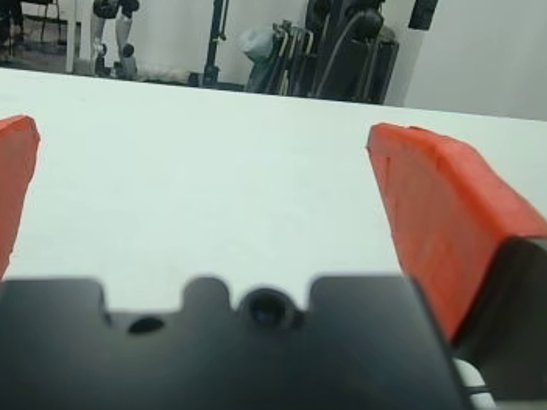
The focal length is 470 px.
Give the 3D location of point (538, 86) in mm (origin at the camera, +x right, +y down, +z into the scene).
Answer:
(1293, -590, 2484)

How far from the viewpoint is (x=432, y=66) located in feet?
7.70

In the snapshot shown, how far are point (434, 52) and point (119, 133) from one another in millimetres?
2198

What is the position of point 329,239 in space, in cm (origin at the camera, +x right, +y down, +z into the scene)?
(3.7, 2.3, 32.8)

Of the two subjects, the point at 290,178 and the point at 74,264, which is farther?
the point at 290,178

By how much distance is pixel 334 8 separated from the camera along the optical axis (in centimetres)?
171.4

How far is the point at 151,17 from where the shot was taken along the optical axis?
275.0 centimetres

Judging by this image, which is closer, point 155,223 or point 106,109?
point 155,223

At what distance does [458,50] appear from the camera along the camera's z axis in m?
2.33

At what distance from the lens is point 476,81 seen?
95.37 inches

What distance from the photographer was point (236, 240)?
0.974 feet

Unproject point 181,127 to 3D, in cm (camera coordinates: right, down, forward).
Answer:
(-9.6, -8.2, 48.0)

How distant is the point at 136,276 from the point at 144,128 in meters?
0.24

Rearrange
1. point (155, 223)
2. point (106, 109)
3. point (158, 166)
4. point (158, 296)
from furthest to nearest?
point (106, 109), point (158, 166), point (155, 223), point (158, 296)

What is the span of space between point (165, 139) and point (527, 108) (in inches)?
99.93

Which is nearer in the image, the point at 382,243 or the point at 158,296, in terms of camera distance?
the point at 158,296

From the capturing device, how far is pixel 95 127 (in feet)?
1.40

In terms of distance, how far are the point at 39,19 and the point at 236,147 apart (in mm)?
3370

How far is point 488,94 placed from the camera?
2.46 meters

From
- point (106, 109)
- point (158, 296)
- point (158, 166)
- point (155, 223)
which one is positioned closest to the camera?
point (158, 296)

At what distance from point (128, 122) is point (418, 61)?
6.988 feet

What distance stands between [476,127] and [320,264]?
1.697ft

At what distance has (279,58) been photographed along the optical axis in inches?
101.03
